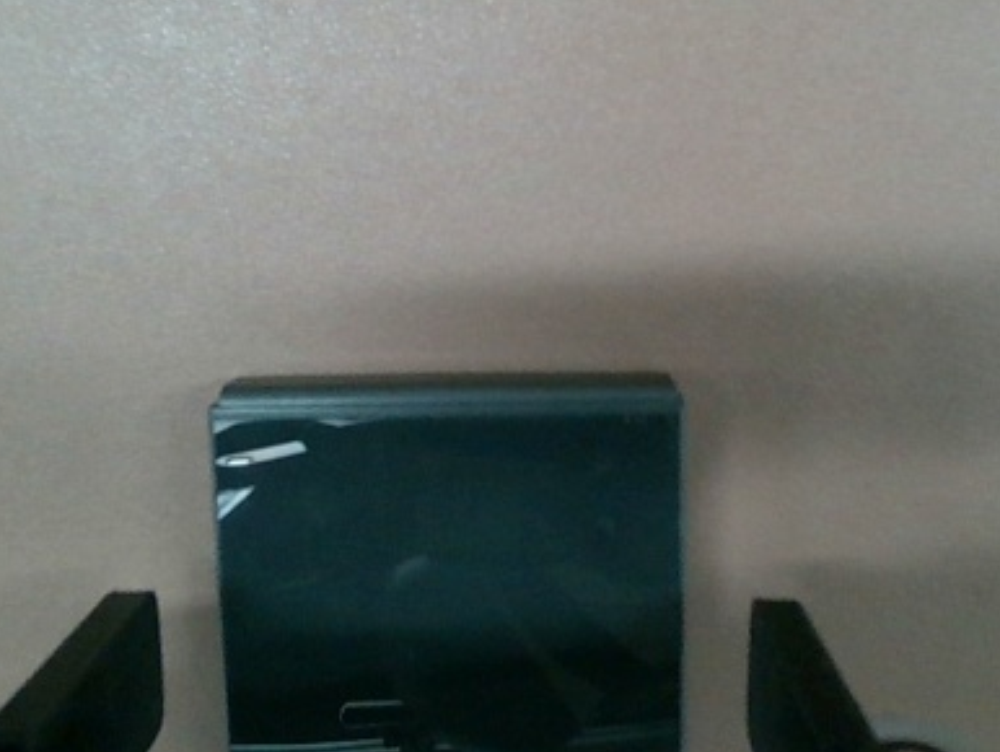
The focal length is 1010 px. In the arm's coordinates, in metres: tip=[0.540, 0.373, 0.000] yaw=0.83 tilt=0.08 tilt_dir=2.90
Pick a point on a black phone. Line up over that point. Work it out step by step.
Black phone: pixel (446, 501)
Going straight down, the gripper lands at: (463, 623)
Offset right in the picture ≈ -0.001 m
Offset up in the picture ≈ 0.023 m
Picture right, in the arm's axes = (cos(yaw), sin(yaw)) = (cos(0.83), sin(0.83)) = (0.675, 0.738)
Picture up, in the arm's axes = (-sin(yaw), cos(yaw)) = (-0.738, 0.675)
Move = offset right · picture right + offset up · picture up = -0.001 · (0.675, 0.738) + 0.023 · (-0.738, 0.675) = (-0.018, 0.015) m
New position = tip + move = (0.540, 0.373) + (-0.018, 0.015) = (0.522, 0.388) m
Distance to move = √((-0.018)² + 0.015²) = 0.023 m
Lined up before moving (within 0.02 m)? 0.023 ≥ 0.02, so no
